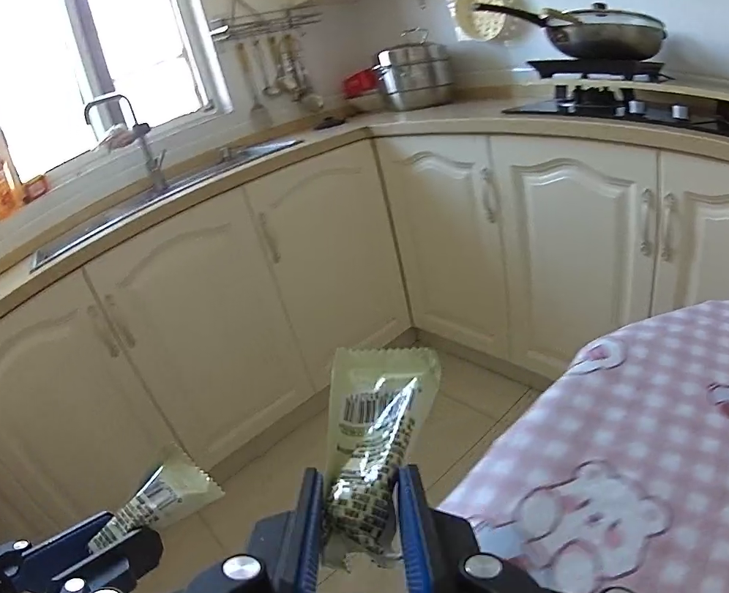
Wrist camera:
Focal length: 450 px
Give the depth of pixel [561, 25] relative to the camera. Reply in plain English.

Somewhere near 33.4 inches.

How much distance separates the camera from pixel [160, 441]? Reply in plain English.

Maybe 40.8 inches.

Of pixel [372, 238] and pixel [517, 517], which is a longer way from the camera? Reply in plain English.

Pixel [372, 238] is farther.

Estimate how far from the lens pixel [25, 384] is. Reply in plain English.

The depth is 30.8 inches.

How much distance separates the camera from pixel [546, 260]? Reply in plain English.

Roughly 40.2 inches from the viewpoint.

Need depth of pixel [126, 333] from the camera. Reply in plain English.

Estimated at 36.6 inches.

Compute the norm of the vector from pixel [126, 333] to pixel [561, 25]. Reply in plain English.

Best guess: 48.6 inches.

